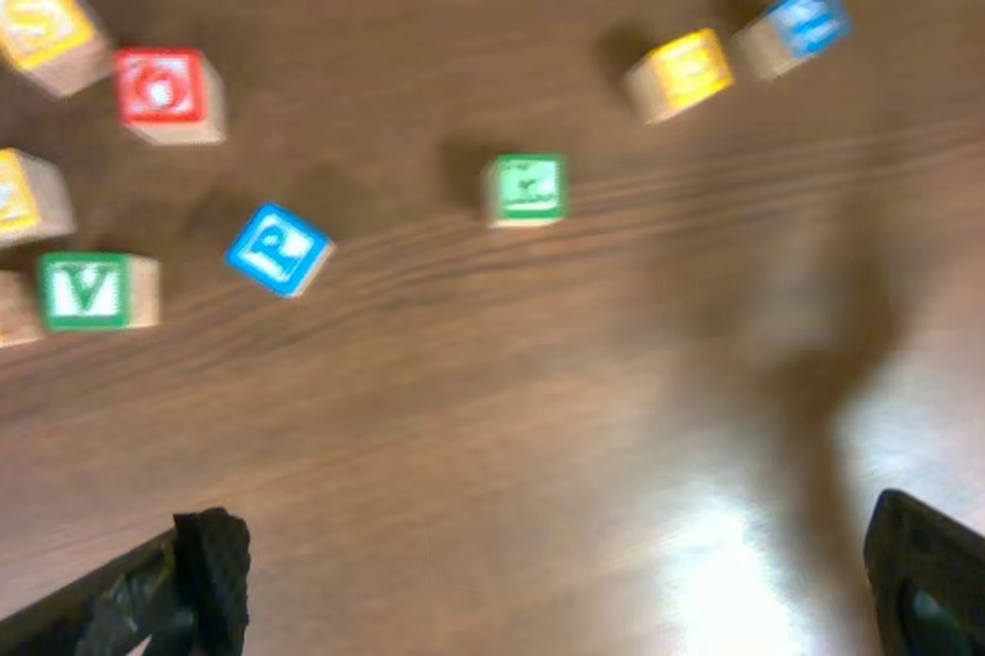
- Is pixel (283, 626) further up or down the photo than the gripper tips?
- Down.
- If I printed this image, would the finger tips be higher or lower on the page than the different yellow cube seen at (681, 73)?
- Lower.
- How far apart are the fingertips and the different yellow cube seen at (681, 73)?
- About 0.26 m.
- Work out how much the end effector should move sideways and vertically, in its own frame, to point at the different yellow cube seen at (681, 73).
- Right: 0.07 m, then up: 0.06 m.
